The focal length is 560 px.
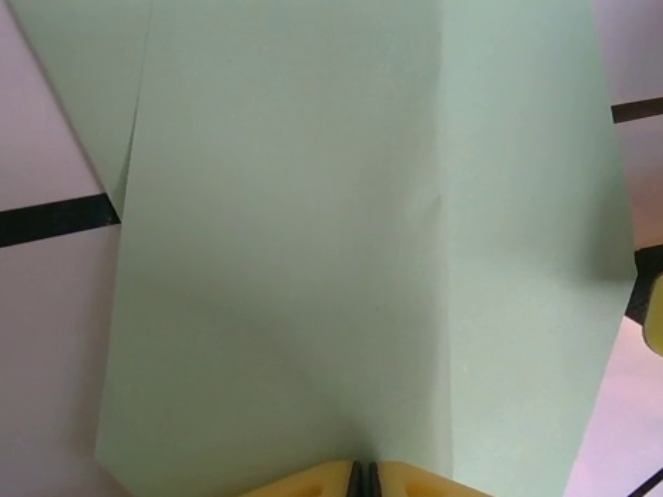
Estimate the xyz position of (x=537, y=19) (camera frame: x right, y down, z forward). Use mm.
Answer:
(40, -44, 108)

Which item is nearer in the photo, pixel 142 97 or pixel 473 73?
pixel 142 97

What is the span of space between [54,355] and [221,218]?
0.027m

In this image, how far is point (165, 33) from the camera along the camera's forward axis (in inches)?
2.88

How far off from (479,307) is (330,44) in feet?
0.179

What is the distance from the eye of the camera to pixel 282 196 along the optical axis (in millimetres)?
83

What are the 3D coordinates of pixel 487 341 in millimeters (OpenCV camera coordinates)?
(31, 18, 107)

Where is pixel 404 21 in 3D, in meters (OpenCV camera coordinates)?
(0.012, -0.037, 0.092)

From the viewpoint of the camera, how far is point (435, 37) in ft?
0.313

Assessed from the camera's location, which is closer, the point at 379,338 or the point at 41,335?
the point at 41,335

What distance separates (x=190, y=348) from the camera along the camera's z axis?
3.04 inches

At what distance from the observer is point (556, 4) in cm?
11.0

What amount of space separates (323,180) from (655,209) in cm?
9.6

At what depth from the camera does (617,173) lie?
0.412 ft

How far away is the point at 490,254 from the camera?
0.106 meters

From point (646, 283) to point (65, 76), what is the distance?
0.413ft

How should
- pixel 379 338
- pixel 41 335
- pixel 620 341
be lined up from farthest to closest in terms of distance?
pixel 620 341 → pixel 379 338 → pixel 41 335

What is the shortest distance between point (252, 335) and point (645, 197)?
0.344 ft

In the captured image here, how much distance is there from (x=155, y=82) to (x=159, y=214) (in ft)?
0.055

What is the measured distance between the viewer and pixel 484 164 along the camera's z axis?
10.3cm

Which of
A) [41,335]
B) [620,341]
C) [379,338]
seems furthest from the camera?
[620,341]

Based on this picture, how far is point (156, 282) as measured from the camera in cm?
7.4

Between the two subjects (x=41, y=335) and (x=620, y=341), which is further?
(x=620, y=341)
